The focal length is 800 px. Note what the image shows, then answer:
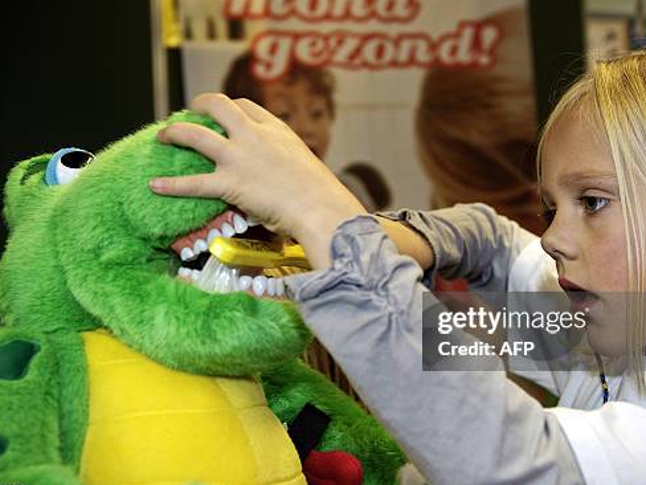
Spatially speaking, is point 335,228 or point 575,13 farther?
point 575,13

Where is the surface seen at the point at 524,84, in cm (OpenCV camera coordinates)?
(62, -48, 243)

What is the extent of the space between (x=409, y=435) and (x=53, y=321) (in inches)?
10.1

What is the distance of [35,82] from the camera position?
1882 mm

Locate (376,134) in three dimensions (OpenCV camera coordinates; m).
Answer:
(0.15, -0.31, 2.30)

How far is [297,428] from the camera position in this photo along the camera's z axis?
645 mm

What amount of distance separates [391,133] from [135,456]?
1877 mm

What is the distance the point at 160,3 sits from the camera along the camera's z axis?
2.10 m

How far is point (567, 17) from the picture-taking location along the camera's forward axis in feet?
8.38

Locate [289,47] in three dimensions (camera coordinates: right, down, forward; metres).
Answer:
(-0.09, -0.55, 2.25)

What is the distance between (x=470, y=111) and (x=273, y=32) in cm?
63

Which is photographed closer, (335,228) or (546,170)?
(335,228)

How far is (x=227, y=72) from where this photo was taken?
2211 millimetres

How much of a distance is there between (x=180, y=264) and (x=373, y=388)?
0.17m

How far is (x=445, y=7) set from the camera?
232 cm

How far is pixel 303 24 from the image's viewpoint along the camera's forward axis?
2.26m

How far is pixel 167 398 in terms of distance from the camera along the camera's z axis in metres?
0.54

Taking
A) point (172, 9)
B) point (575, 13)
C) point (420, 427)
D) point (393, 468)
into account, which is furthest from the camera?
point (575, 13)

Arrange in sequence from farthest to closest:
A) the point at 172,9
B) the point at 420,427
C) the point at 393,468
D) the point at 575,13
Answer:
the point at 575,13, the point at 172,9, the point at 393,468, the point at 420,427

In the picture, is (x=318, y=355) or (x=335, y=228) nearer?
(x=335, y=228)

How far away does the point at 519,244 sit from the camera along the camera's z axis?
3.30 feet

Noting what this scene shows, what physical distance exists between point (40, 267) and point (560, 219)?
1.42ft

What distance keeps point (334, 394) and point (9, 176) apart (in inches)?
12.7
